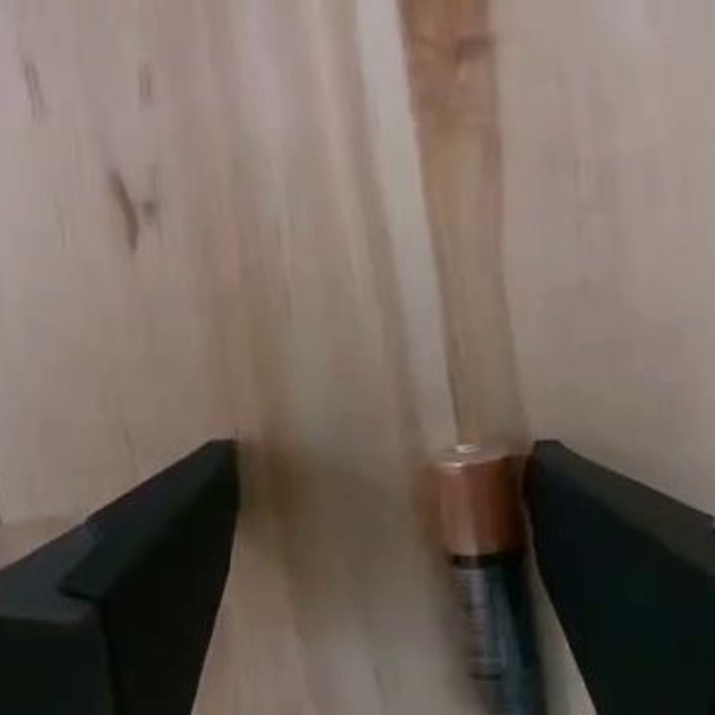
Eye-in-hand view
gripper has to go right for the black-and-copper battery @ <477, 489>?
Yes.

